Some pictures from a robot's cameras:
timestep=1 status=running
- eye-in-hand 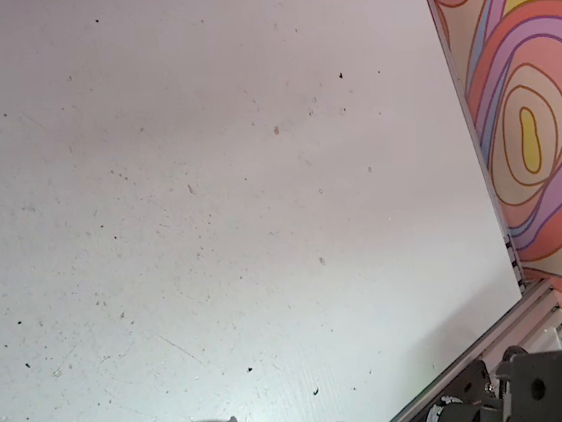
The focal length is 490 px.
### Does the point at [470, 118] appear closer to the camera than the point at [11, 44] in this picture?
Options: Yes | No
No

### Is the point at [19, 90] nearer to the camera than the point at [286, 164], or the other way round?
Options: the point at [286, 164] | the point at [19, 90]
the point at [19, 90]

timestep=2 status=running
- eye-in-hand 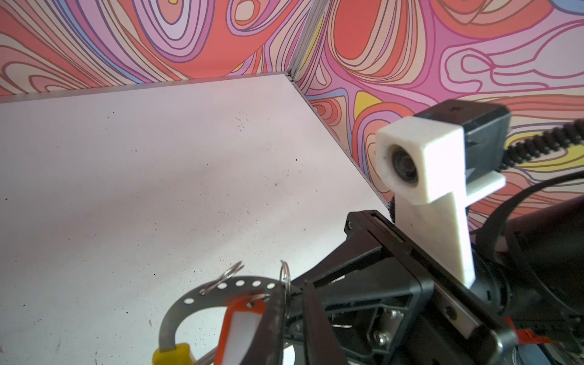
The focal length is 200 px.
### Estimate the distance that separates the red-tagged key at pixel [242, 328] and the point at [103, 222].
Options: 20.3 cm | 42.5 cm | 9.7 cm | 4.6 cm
42.5 cm

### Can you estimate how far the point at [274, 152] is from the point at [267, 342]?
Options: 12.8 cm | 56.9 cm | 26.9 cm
56.9 cm

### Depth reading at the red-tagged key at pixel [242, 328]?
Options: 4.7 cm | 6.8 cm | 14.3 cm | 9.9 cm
9.9 cm

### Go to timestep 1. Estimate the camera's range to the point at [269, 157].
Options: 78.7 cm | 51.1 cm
51.1 cm

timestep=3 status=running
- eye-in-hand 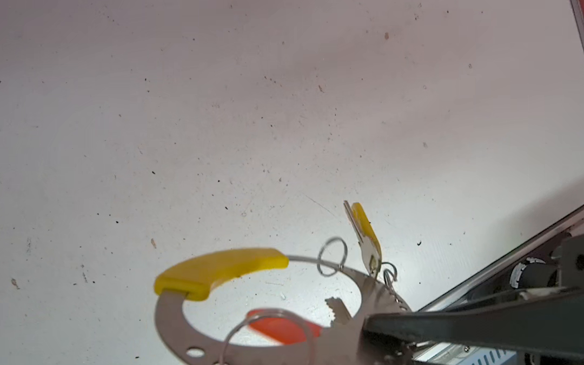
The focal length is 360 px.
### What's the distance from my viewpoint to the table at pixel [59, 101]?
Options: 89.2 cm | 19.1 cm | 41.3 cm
41.3 cm

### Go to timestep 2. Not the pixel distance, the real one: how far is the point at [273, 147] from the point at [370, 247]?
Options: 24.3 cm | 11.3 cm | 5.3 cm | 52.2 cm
52.2 cm

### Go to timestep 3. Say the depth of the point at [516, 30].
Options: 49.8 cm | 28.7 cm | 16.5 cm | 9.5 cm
49.8 cm

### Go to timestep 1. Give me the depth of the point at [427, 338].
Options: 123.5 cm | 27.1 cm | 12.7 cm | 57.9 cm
57.9 cm

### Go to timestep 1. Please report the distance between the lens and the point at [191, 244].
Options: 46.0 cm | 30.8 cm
46.0 cm

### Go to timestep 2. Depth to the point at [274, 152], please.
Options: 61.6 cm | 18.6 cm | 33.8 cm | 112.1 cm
61.6 cm

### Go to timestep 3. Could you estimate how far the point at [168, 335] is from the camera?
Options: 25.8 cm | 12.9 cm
12.9 cm

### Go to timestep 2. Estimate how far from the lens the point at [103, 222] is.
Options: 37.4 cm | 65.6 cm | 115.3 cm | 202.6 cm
37.4 cm

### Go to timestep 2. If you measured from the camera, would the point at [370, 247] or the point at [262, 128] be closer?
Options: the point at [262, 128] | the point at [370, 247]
the point at [370, 247]

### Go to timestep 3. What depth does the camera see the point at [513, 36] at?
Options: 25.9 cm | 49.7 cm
49.7 cm

